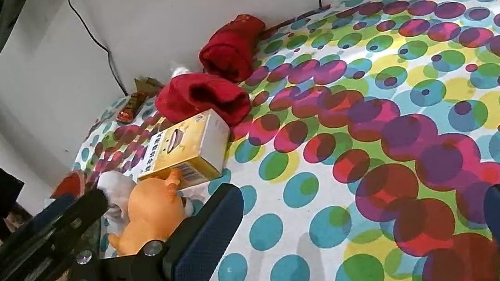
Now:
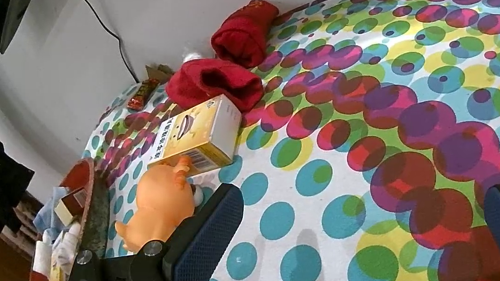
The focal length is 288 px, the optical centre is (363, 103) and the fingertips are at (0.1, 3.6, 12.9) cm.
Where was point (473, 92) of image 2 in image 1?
[454, 104]
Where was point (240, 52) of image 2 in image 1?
[228, 66]
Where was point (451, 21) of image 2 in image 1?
[433, 35]
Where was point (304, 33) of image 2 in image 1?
[289, 48]
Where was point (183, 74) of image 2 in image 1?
[172, 88]
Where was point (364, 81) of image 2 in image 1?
[348, 95]
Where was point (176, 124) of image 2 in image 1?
[166, 138]
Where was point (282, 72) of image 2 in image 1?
[269, 87]
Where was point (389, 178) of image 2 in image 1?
[373, 189]
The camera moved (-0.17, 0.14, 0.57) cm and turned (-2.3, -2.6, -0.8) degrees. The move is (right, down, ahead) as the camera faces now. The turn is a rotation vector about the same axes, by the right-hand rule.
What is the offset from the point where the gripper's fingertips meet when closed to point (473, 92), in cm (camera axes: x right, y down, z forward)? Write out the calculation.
Match in image 1: (454, 104)
Lens distortion: small
Without the rotation = (454, 104) rotated by (2.3, 2.6, 0.8) degrees = (469, 94)
Shift in x = 469 - 473 = -4 px, too small to triangulate
Estimated depth ≈ 16.5 cm
Right of the camera ≈ 6.6 cm
Down from the camera ≈ -0.7 cm
From the fingertips = (right, down, depth) - fingertips = (6.6, -0.7, 16.5) - (0.1, 3.6, 12.9) = (6.5, -4.3, 3.6) cm
Is that point where the fingertips would close? no
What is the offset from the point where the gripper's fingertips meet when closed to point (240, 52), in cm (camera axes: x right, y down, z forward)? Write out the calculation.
Match in image 1: (228, 66)
Lens distortion: too large to triangulate
Estimated depth ≈ 26.7 cm
Right of the camera ≈ -12.3 cm
Down from the camera ≈ -5.2 cm
From the fingertips = (right, down, depth) - fingertips = (-12.3, -5.2, 26.7) - (0.1, 3.6, 12.9) = (-12.4, -8.8, 13.8) cm
Is that point where the fingertips would close? no
